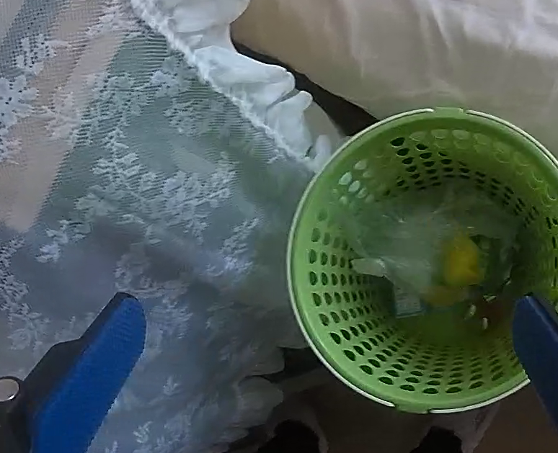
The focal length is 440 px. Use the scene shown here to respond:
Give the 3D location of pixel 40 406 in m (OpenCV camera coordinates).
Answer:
(-0.046, 0.036, 0.072)

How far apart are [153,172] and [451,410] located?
29.9 cm

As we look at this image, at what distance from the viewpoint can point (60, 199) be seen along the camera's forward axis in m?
0.262

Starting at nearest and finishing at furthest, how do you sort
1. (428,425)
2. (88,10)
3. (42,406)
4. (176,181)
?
1. (42,406)
2. (88,10)
3. (176,181)
4. (428,425)

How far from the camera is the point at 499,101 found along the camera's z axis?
38.1 cm

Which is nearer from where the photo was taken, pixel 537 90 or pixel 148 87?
pixel 148 87

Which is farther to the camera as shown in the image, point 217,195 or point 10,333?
point 217,195

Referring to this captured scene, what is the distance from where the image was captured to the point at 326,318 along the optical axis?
423 mm

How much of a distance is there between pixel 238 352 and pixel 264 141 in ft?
1.043

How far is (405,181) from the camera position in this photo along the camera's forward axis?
0.499m

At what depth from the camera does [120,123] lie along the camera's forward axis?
0.892 ft

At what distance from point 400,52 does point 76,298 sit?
1.281 ft

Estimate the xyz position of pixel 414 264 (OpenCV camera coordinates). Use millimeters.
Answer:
(156, 46, 499)

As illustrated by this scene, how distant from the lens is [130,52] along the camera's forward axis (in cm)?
25.1

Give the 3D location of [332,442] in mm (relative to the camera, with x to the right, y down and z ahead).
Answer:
(107, 484, 902)

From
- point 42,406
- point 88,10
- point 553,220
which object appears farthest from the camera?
point 553,220

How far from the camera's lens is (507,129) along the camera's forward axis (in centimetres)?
33.6

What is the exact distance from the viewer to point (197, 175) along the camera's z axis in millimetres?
349

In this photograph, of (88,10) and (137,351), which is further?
(88,10)

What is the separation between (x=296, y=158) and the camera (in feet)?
1.342

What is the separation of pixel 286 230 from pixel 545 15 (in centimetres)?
35.2

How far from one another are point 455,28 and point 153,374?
48.5cm

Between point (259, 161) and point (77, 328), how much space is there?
0.214 metres
